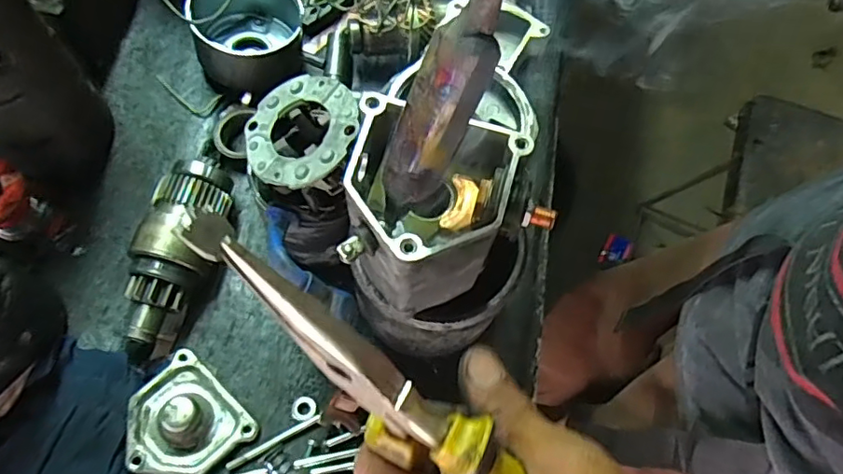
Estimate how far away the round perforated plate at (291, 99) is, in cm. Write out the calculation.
Edge pixels: (302, 75), (302, 189)
Actual size ≈ 6.9 cm
Size in the image = 189 − 75 = 114 px
Focal length ≈ 560 px
Depth = focal length × actual size / size in the image = 560 × 6.9 / 114 = 33.9 cm
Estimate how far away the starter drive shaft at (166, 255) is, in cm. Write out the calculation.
Edge pixels: (195, 158), (139, 364)
Actual size ≈ 15.6 cm
Size in the image = √((195 − 139)² + (364 − 158)²) = 213 px
Depth = focal length × actual size / size in the image = 560 × 15.6 / 213 = 41.0 cm
